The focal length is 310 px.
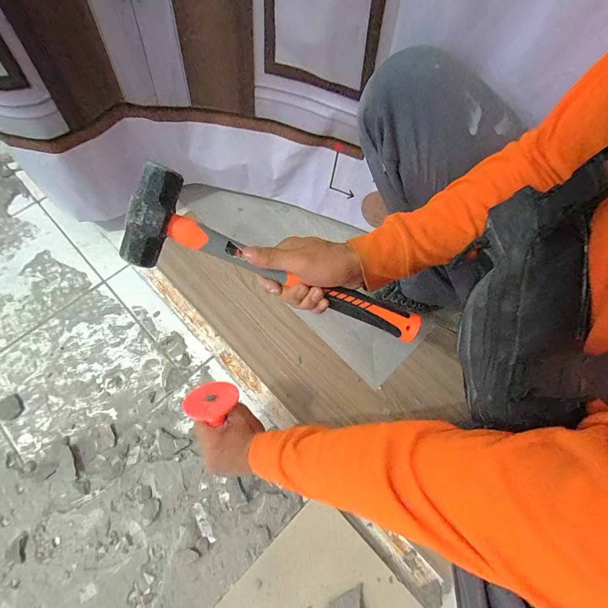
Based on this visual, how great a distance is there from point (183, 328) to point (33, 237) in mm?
441

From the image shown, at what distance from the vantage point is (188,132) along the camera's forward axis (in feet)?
2.105

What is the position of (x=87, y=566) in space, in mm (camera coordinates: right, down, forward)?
(-356, 431, 482)

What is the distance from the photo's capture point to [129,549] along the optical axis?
49.6 centimetres

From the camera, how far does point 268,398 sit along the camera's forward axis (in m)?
0.608

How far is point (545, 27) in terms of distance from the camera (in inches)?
13.67

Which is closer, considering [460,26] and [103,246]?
[460,26]

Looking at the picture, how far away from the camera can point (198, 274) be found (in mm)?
709

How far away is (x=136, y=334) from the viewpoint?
2.133 ft

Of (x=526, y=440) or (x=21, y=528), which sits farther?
(x=21, y=528)

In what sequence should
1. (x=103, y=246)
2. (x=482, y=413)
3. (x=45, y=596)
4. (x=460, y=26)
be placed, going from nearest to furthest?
(x=482, y=413) < (x=460, y=26) < (x=45, y=596) < (x=103, y=246)

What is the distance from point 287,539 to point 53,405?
19.88 inches

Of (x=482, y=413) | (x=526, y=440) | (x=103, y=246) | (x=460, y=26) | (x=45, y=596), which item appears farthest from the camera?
(x=103, y=246)

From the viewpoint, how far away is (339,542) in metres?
0.506

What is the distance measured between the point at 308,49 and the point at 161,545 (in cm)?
82.1

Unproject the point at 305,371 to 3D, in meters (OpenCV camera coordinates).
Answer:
(0.001, 0.141, 0.635)

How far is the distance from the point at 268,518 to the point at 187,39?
0.785 meters

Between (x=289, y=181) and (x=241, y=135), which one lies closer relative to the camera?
(x=241, y=135)

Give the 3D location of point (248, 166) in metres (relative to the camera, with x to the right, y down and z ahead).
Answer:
(-0.121, -0.298, 0.695)

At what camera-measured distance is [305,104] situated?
570 millimetres

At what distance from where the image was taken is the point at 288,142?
0.634 metres

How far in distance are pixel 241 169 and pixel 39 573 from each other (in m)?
0.822

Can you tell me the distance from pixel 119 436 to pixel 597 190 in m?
0.734
